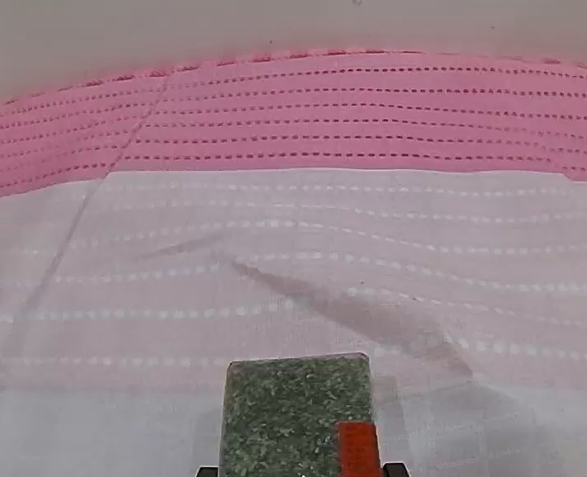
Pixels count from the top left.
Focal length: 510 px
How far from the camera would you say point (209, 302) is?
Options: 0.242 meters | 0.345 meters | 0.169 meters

0.169 meters

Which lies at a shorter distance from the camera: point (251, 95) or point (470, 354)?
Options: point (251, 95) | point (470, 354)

point (470, 354)

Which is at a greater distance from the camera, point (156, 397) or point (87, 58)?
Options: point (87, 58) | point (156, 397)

point (87, 58)

